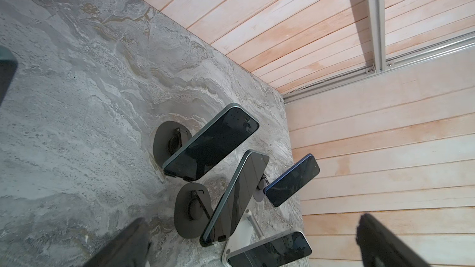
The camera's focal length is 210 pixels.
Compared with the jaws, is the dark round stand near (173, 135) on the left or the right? It's left for the dark round stand near (173, 135).
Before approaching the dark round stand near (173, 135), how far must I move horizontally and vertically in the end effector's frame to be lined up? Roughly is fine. Go 5 inches left and 5 inches down.
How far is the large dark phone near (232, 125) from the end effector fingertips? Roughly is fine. Looks like 8 inches.
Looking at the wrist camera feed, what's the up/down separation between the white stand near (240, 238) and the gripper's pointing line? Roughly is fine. Roughly 14 inches down.
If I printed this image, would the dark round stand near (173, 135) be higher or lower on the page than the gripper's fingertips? The dark round stand near (173, 135) is higher in the image.
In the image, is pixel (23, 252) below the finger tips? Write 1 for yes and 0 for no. 1.
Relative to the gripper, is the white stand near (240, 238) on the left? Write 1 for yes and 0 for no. 1
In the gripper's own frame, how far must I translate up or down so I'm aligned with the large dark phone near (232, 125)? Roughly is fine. Move 3 inches down.
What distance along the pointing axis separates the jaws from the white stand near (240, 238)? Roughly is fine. Around 9 inches to go.
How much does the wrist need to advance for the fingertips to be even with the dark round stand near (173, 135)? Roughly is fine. Estimated 10 inches.
